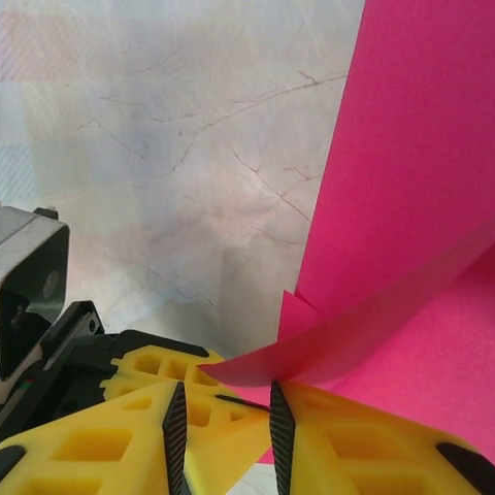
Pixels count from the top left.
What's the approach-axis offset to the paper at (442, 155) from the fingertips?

30 mm.

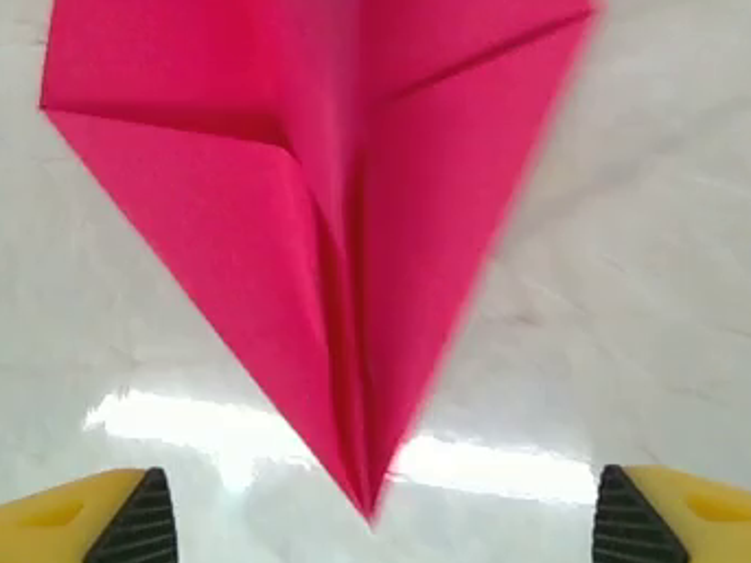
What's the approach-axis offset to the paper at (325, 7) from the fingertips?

116 mm.

